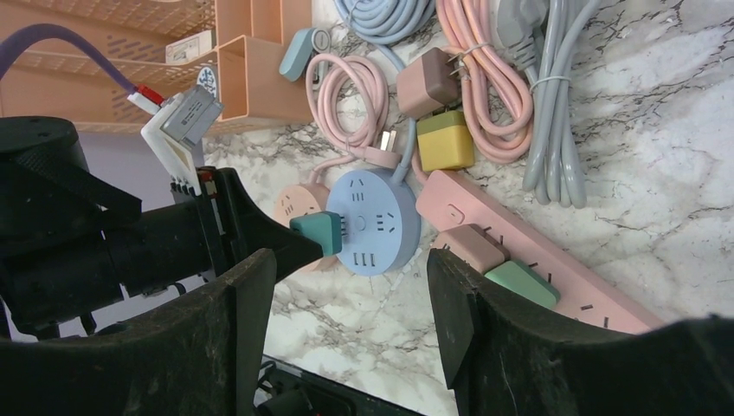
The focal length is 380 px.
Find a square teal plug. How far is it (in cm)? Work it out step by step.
Position in the image: (511, 275)
Endpoints: (497, 267), (559, 298)
Apparent span = √((559 - 497)² + (298 - 267)²) = 69 px
Real span ≈ 4.5 cm
Distance = focal length × real span / apparent span = 380 × 4.5 / 69 = 24.8 cm
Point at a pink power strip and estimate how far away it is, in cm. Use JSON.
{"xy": [454, 204], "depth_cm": 30.4}
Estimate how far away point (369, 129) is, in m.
0.367
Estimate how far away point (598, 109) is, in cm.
25.3
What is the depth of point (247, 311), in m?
0.111
